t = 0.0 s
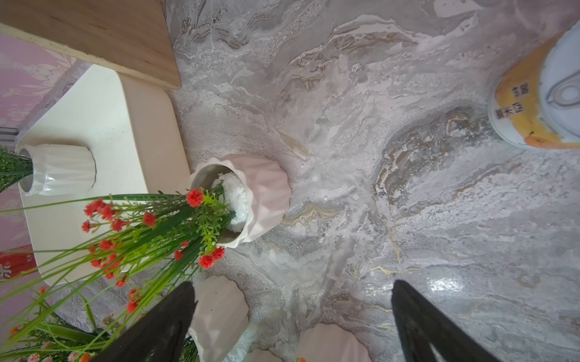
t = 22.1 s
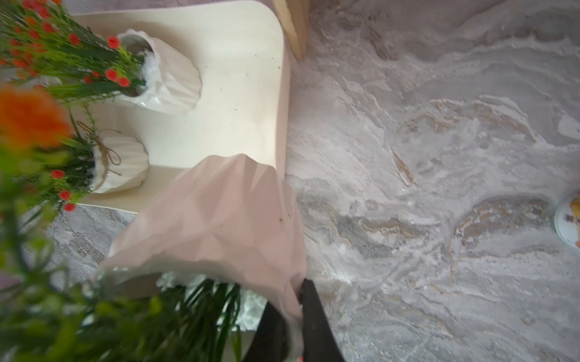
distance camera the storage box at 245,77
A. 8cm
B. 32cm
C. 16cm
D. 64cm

B

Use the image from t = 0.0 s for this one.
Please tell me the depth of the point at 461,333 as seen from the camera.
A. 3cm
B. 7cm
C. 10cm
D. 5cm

B

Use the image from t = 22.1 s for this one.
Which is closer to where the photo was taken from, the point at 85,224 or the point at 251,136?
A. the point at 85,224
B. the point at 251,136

B

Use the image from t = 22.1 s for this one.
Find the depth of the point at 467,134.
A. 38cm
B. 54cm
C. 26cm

C

